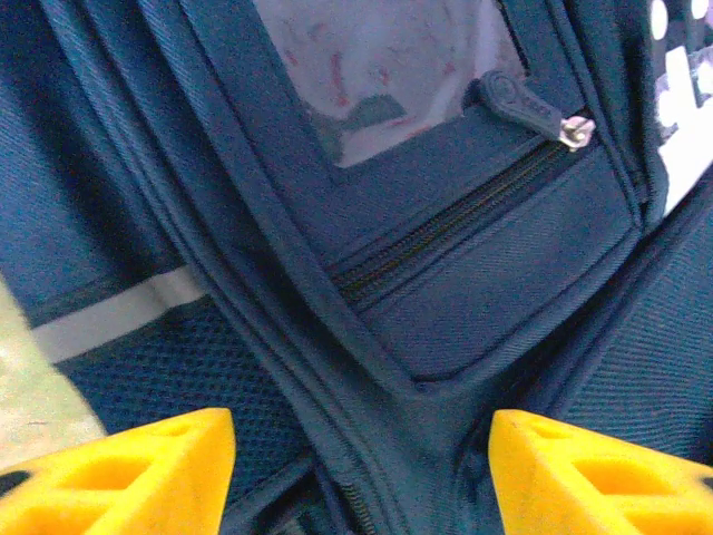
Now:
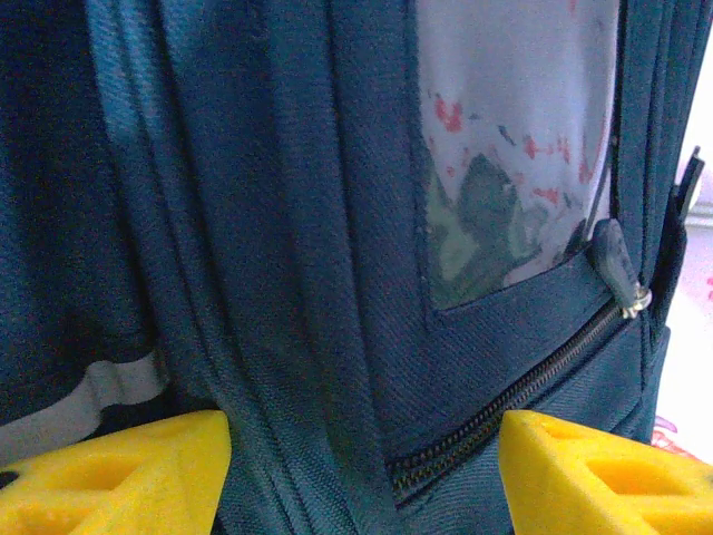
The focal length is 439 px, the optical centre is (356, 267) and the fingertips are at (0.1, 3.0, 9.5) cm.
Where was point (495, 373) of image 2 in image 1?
[415, 203]
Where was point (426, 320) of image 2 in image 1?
[331, 177]
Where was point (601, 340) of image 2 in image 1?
[550, 171]
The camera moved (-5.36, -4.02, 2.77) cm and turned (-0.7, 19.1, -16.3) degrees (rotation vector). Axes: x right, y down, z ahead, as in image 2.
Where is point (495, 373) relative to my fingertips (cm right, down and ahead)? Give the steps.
Match in image 1: (415, 203)
Lens distortion: small
Without the rotation = (415, 203) rotated by (0.7, -19.1, 16.3) degrees = (286, 196)
Shift in x = 286 - 495 = -209 px
Pixels from centre = 286 - 356 = -70 px
Depth = (focal length * move right - pixels from centre * move ahead) / shift = (439 * (-5.36) - (-70) * 2.77) / (-209) = (-2353.04 - (-193.9)) / (-209) = -2159.14 / (-209) = 10.3 cm
Right of the camera = (x - centre x) * depth / focal length = (495 - 356) * 10.3 / 439 = 3.3 cm
Down from the camera = (y - centre y) * depth / focal length = (373 - 267) * 10.3 / 439 = 2.5 cm
Offset = (right, down, depth) - fingertips = (3.3, 2.5, 10.3) - (0.1, 3.0, 9.5) = (3.2, -0.5, 0.8) cm
Is that point where the fingertips would close? maybe
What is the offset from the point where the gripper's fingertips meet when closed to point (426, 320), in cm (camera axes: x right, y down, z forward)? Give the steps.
Match in image 1: (331, 177)
Lens distortion: small
Without the rotation = (331, 177) rotated by (0.7, -19.1, 16.3) degrees = (208, 140)
Shift in x = 208 - 426 = -218 px
Pixels from centre = 208 - 356 = -148 px
Depth = (focal length * move right - pixels from centre * move ahead) / shift = (439 * (-5.36) - (-148) * 2.77) / (-218) = (-2353.04 - (-409.96)) / (-218) = -1943.08 / (-218) = 8.9 cm
Right of the camera = (x - centre x) * depth / focal length = (426 - 356) * 8.9 / 439 = 1.4 cm
Down from the camera = (y - centre y) * depth / focal length = (320 - 267) * 8.9 / 439 = 1.1 cm
Offset = (right, down, depth) - fingertips = (1.4, 1.1, 8.9) - (0.1, 3.0, 9.5) = (1.3, -1.9, -0.6) cm
Is that point where the fingertips would close? no
